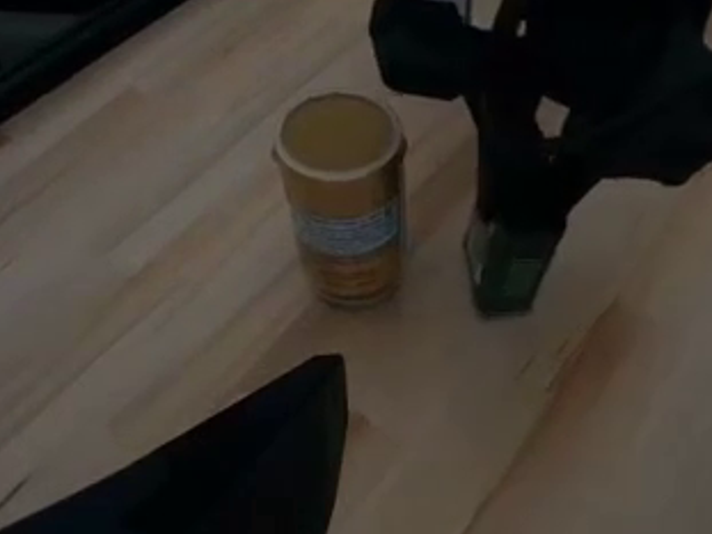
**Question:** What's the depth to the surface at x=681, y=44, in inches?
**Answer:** Approximately 10.0 inches.

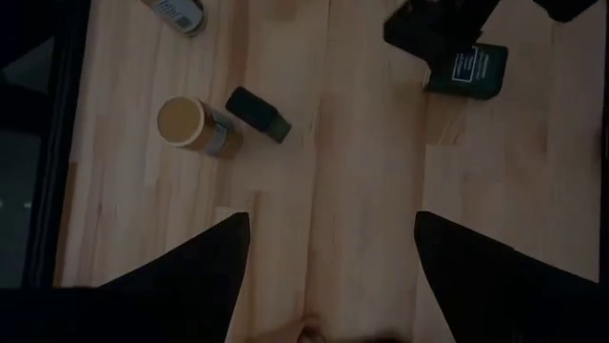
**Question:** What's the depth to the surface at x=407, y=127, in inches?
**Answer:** Approximately 15.6 inches.

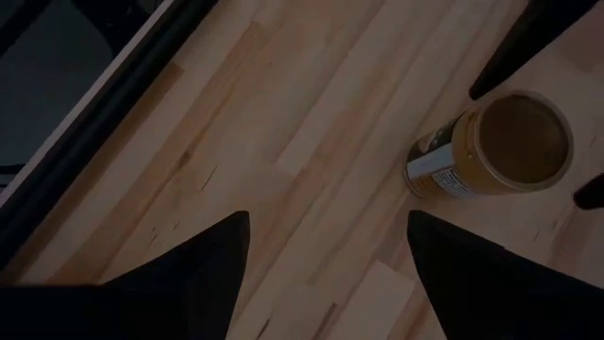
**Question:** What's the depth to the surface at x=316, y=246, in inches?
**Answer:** Approximately 10.4 inches.

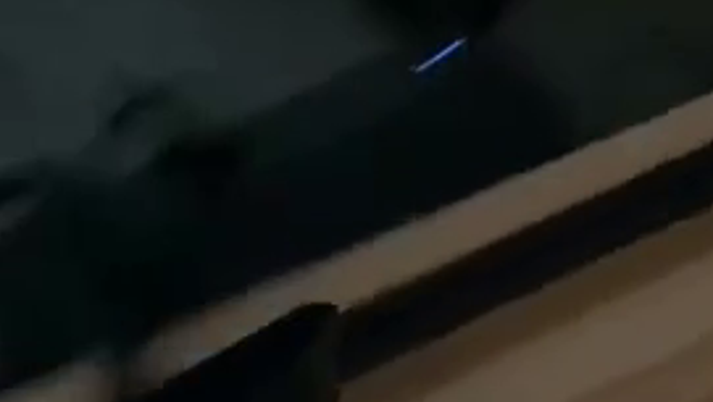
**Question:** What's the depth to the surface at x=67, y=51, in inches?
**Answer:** Approximately 51.9 inches.

